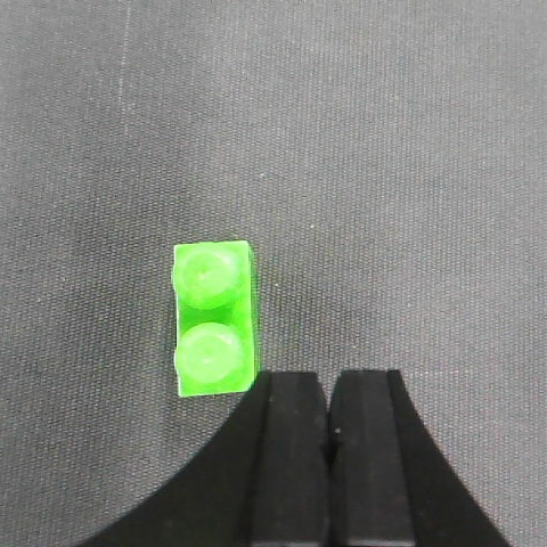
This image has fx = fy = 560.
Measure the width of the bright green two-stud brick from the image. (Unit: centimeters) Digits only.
3

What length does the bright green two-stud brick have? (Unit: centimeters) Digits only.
6

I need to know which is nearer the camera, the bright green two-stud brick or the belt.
bright green two-stud brick

